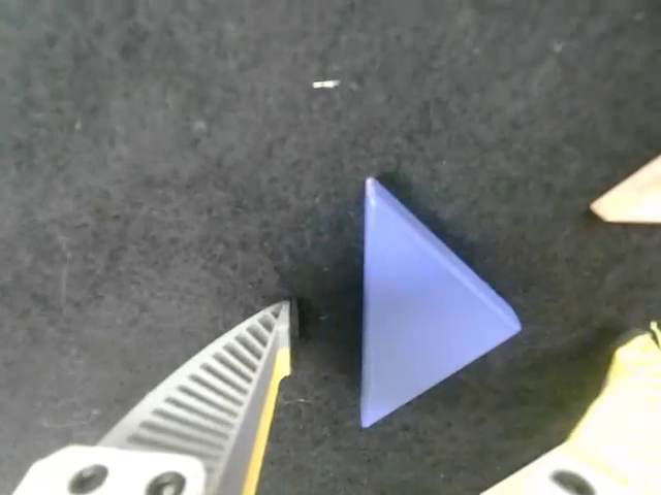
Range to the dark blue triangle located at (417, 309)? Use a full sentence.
Looking through the camera, the dark blue triangle located at (417, 309) is about 10.7 cm away.
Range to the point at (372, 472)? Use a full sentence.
Looking through the camera, the point at (372, 472) is about 13.8 cm away.
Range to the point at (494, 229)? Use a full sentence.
Looking through the camera, the point at (494, 229) is about 9.7 cm away.
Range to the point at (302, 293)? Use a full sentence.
Looking through the camera, the point at (302, 293) is about 10.7 cm away.
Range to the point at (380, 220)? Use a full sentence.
Looking through the camera, the point at (380, 220) is about 9.6 cm away.
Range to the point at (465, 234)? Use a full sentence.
Looking through the camera, the point at (465, 234) is about 9.8 cm away.
